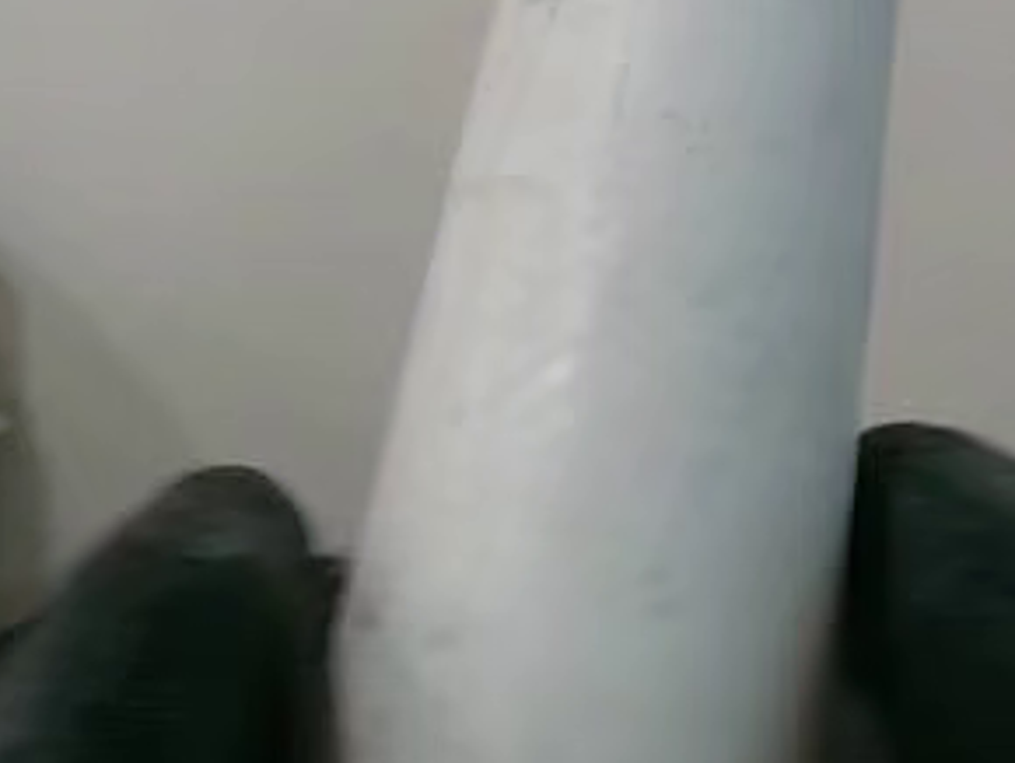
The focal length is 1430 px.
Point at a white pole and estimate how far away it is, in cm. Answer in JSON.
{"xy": [582, 642], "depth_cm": 7.9}
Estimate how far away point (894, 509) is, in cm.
8.5
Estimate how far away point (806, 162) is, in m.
0.090
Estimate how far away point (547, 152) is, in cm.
9.2
